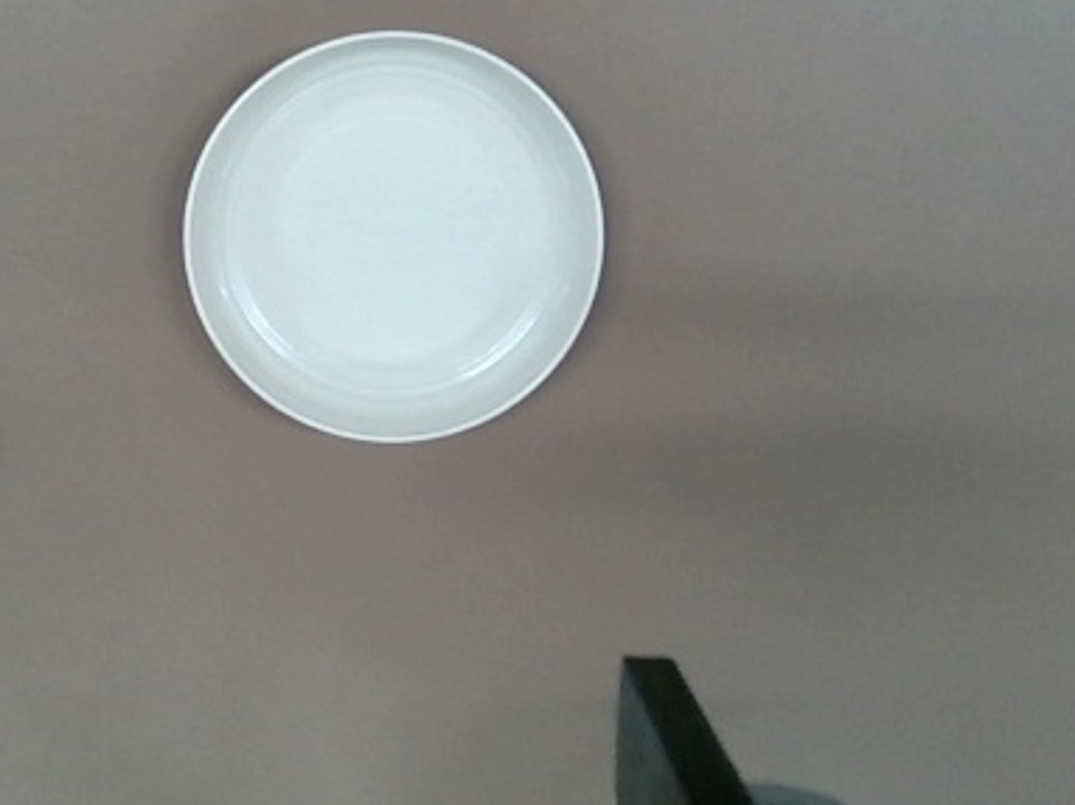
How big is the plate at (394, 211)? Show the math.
Real span ~ 19.8 cm
Opposite edges: (186, 237), (602, 237)
Apparent span = 602 - 186 = 416 px
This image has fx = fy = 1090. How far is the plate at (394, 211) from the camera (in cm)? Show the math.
Depth = focal length * real span / apparent span = 1090 * 19.8 / 416 = 51.9 cm
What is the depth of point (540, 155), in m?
0.518
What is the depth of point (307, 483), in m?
0.569
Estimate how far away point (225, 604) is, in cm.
58.5
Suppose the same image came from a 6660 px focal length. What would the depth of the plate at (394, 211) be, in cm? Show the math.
Depth = focal length * real span / apparent span = 6660 * 19.8 / 416 = 317.0 cm
